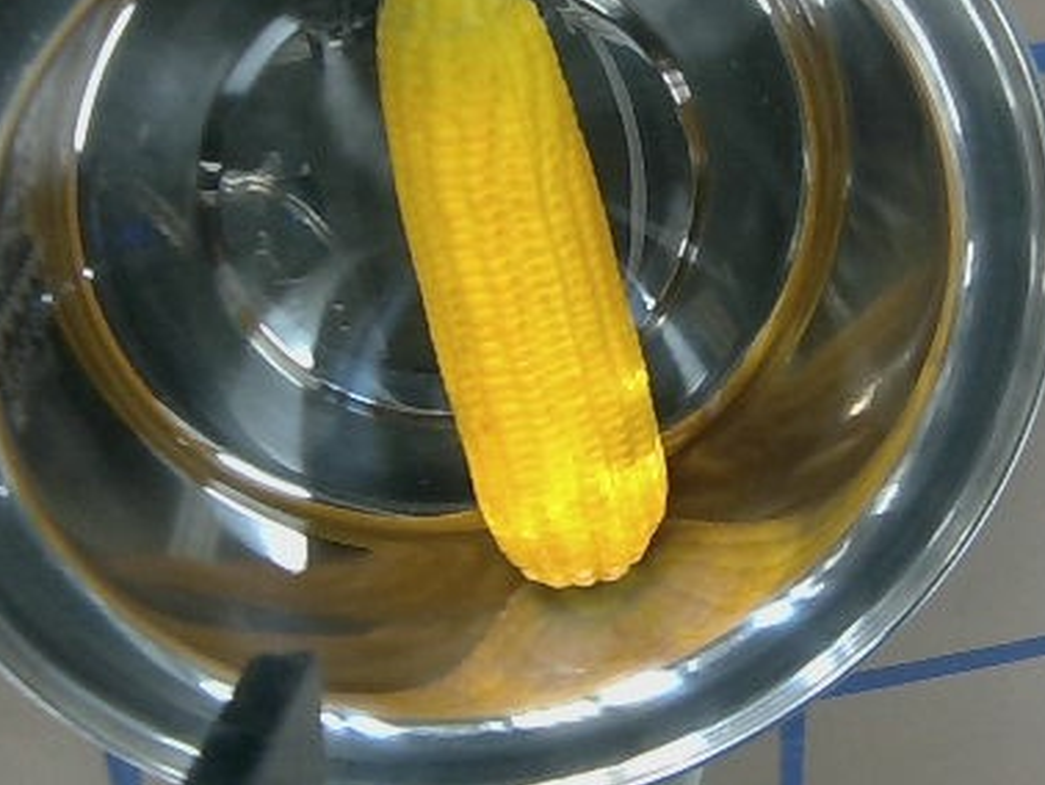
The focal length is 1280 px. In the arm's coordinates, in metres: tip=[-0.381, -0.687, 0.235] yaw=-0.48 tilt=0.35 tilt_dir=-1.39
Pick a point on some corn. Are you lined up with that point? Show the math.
Corn: at (499, 197)
Going straight down, the gripper lands at: (518, 244)
Gap right in the image ≈ -0.004 m
Gap up in the image ≈ 0.012 m
Image right, in the arm's axes = (cos(yaw), sin(yaw)) = (cos(-0.48), sin(-0.48)) = (0.887, -0.462)
Image up, in the arm's axes = (-sin(yaw), cos(yaw)) = (0.462, 0.887)
Move = gap right × image right + gap up × image up = -0.004 × (0.887, -0.462) + 0.012 × (0.462, 0.887) = (0.002, 0.012) m
Goal = tip + move = (-0.381, -0.687) + (0.002, 0.012) = (-0.379, -0.675) m
Distance to move = √(0.002² + 0.012²) = 0.012 m
Lined up (within 0.02 m)? 0.012 < 0.02, so yes
